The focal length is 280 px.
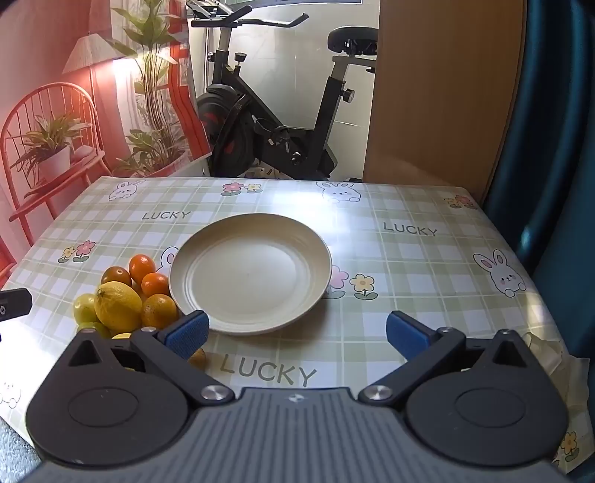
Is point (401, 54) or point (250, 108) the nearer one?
point (401, 54)

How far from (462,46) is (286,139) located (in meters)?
0.653

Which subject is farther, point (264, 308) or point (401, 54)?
point (401, 54)

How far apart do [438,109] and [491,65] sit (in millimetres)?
162

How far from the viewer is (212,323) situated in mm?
265

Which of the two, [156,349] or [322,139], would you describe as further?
[322,139]

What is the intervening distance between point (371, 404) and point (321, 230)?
0.356 m

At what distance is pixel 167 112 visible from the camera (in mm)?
1033

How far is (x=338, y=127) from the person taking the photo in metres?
1.208

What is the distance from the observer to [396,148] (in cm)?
58.6

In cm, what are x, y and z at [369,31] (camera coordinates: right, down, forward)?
(21.4, -62.7, 61.0)

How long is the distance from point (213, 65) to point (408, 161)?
1030 millimetres

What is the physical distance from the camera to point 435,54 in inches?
15.88

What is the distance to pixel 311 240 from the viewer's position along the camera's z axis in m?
0.353

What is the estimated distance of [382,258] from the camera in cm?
35.9

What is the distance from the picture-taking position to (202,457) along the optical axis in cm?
3.6

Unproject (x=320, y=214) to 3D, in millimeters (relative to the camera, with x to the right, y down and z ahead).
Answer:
(38, -49, 436)

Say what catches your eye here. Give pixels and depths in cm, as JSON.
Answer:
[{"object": "plate", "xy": [250, 272], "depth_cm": 33.6}]
